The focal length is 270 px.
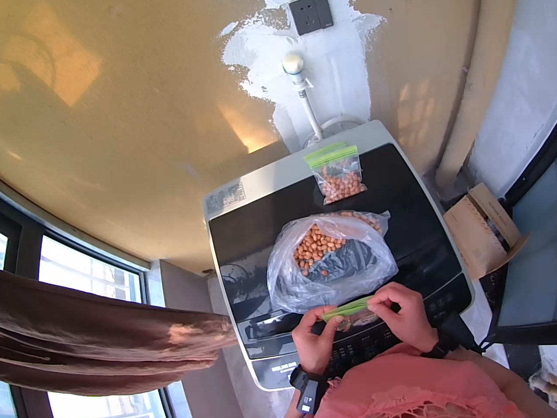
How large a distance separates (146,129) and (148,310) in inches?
17.36

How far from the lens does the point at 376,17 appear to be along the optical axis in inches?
19.95

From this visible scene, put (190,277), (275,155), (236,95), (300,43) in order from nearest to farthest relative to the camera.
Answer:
(300,43), (236,95), (275,155), (190,277)

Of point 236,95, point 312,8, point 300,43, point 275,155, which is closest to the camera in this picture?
point 312,8

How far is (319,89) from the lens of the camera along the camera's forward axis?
0.670 metres

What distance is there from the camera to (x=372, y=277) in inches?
19.91

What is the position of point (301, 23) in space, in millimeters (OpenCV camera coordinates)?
(50, -408, 484)

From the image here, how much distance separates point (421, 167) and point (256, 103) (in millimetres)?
1008

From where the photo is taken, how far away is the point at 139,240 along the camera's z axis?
1050 millimetres

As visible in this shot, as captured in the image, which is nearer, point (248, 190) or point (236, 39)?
point (236, 39)

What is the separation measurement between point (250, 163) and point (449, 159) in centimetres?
94.4

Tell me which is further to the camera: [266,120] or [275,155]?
[275,155]

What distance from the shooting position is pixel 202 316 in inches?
21.99

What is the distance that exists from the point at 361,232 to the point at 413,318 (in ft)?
0.646

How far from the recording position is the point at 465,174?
3.900ft

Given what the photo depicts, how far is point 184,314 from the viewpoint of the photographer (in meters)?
0.488

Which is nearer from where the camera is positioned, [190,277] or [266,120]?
[266,120]

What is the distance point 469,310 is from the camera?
3.541ft

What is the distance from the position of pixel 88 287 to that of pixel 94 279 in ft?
0.232

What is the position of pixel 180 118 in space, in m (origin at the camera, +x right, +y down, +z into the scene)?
(-0.250, -0.225, 0.614)

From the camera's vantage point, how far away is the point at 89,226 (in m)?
0.822

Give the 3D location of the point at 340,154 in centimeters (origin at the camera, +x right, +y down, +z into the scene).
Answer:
(13.7, -11.9, 57.4)

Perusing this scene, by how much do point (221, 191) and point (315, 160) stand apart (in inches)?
10.83
